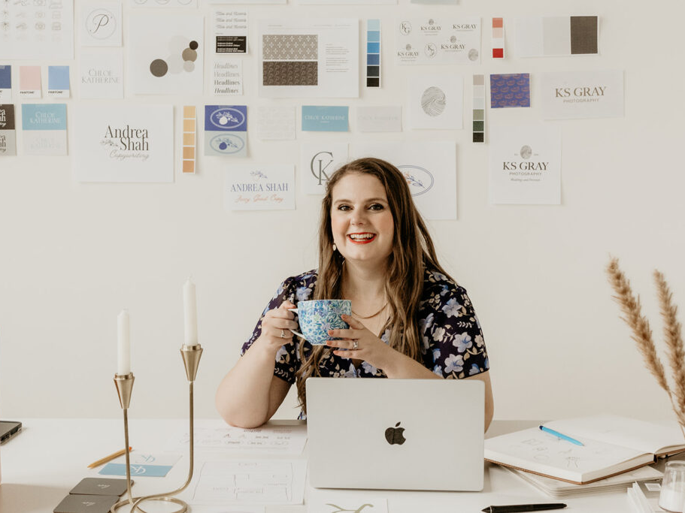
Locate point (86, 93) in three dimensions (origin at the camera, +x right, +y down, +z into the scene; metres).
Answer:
(-0.96, -0.61, 2.57)

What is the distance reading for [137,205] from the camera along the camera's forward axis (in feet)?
8.56

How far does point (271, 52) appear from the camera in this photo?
8.43 ft

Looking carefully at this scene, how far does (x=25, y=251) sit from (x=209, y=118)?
0.87m

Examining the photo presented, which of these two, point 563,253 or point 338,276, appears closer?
point 338,276

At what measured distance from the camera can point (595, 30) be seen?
256 cm

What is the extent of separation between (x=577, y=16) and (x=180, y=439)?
6.73 feet

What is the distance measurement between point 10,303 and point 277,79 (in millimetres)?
1329

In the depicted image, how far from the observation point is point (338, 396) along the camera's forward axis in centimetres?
120

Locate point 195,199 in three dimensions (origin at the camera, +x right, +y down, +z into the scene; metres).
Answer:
(-0.55, -0.21, 2.60)

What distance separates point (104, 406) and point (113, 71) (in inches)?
50.3

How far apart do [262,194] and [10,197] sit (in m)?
0.96

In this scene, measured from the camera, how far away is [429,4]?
8.42ft

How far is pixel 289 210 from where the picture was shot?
8.54 ft

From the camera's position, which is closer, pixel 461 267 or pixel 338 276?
pixel 338 276

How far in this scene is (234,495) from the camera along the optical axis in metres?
1.21

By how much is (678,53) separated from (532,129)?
1.95ft

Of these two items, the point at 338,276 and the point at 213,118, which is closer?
the point at 338,276

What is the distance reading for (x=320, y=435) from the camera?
1.21m

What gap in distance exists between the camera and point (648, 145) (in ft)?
8.49

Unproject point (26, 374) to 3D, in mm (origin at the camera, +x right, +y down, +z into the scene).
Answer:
(-1220, 456, 2658)
